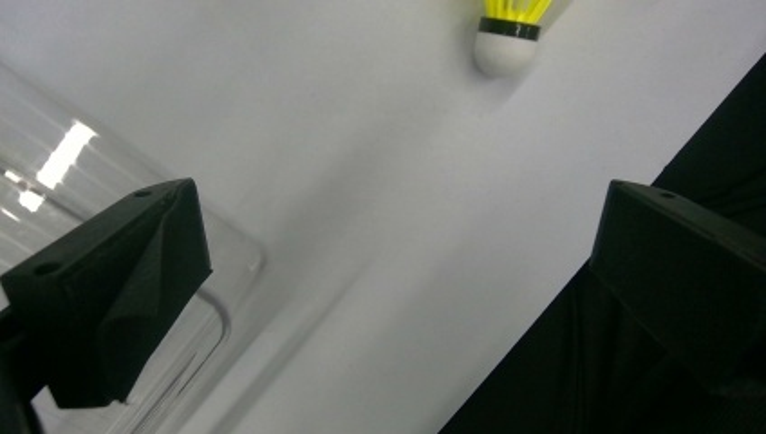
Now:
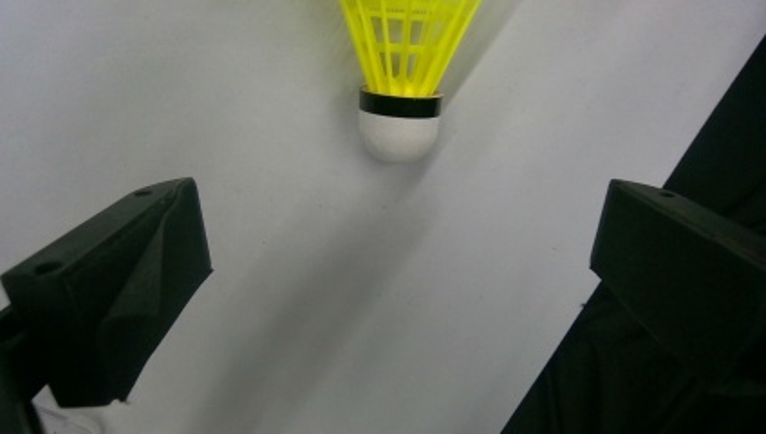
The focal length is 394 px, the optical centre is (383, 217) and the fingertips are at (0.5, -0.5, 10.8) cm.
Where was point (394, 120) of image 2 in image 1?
[506, 38]
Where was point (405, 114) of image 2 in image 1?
[516, 35]
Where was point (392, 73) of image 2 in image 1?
[512, 3]
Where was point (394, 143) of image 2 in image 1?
[503, 57]
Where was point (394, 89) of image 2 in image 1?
[510, 14]
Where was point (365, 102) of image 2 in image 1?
[484, 25]
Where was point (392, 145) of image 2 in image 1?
[502, 58]
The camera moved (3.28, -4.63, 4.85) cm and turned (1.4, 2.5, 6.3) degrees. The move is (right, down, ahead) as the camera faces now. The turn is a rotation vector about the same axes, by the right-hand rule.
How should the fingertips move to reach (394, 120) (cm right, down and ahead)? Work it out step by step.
In image 1: (506, 38)
Lens distortion: small
With the camera's turn undone = (506, 38) rotated by (-1.4, -2.5, -6.3) degrees = (467, 40)
Disparity in y = 40 - 120 = -80 px
Pixels from centre = 40 - 217 = -177 px
Depth = (focal length * move down - pixels from centre * move ahead) / disparity = (394 * (-4.63) - (-177) * 4.85) / (-80) = (-1824.22 - (-858.45)) / (-80) = -965.77 / (-80) = 12.1 cm
Right of the camera = (x - centre x) * depth / focal length = (394 - 383) * 12.1 / 394 = 0.3 cm
Down from the camera = (y - centre y) * depth / focal length = (120 - 217) * 12.1 / 394 = -3.0 cm
From the fingertips = (right, down, depth) - fingertips = (0.3, -3.0, 12.1) - (0.5, -0.5, 10.8) = (-0.2, -2.5, 1.3) cm
Between the fingers? no
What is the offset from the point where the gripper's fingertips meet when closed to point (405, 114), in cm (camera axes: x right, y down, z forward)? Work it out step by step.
In image 1: (516, 35)
Lens distortion: small
With the camera's turn undone = (516, 35) rotated by (-1.4, -2.5, -6.3) degrees = (476, 37)
Disparity in y = 37 - 114 = -77 px
Pixels from centre = 37 - 217 = -180 px
Depth = (focal length * move down - pixels from centre * move ahead) / disparity = (394 * (-4.63) - (-180) * 4.85) / (-77) = (-1824.22 - (-873)) / (-77) = -951.22 / (-77) = 12.4 cm
Right of the camera = (x - centre x) * depth / focal length = (405 - 383) * 12.4 / 394 = 0.7 cm
Down from the camera = (y - centre y) * depth / focal length = (114 - 217) * 12.4 / 394 = -3.2 cm
From the fingertips = (right, down, depth) - fingertips = (0.7, -3.2, 12.4) - (0.5, -0.5, 10.8) = (0.2, -2.7, 1.6) cm
Between the fingers? no
